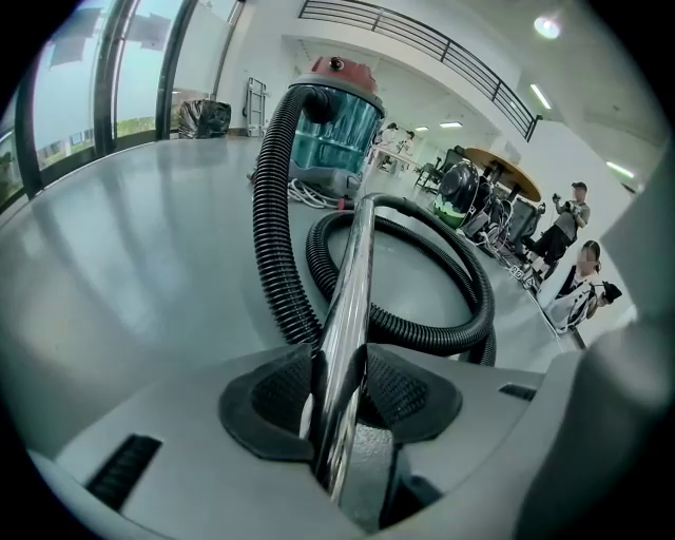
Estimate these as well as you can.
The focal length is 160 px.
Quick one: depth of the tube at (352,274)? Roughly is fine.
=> approximately 134mm
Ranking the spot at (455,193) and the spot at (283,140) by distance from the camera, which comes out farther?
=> the spot at (455,193)
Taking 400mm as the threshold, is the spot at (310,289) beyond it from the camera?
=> no
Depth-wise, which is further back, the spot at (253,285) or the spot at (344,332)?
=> the spot at (253,285)
